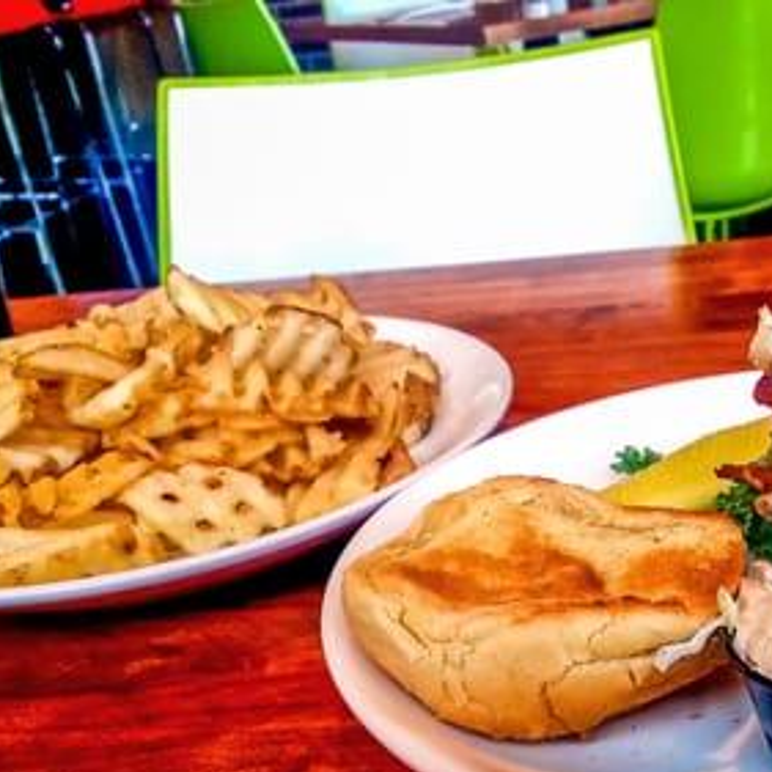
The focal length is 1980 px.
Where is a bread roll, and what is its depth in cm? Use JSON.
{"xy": [539, 605], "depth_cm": 54.3}
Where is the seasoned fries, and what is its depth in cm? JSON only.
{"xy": [133, 440], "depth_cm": 67.4}
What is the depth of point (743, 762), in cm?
53.8
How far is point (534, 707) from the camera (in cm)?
53.5
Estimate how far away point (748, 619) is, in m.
0.52
